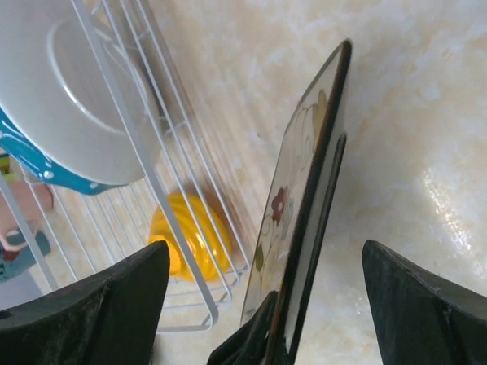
Would the hand remain short of the cream plate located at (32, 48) following a 40 centimetres forward move along its axis? Reply YES or NO.

NO.

Is the cream plate to the gripper's left or to its right?

left

